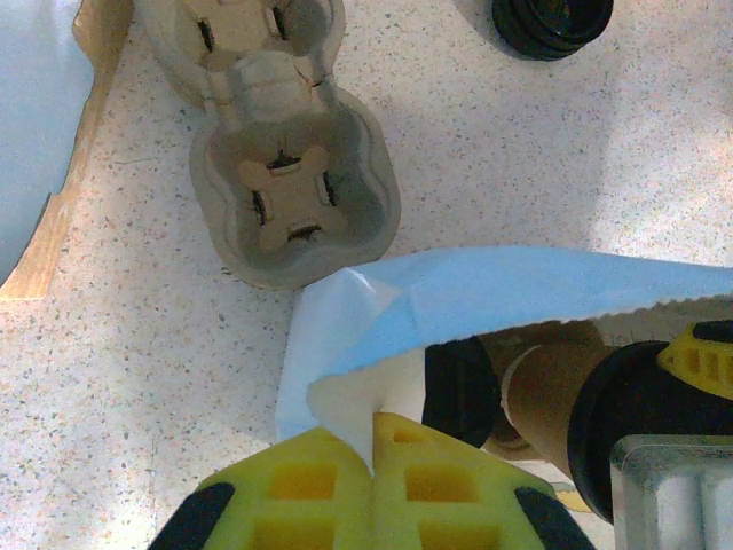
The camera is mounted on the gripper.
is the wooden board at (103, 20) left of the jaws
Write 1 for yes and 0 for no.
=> 1
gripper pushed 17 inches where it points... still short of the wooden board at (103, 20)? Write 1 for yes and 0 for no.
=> 0
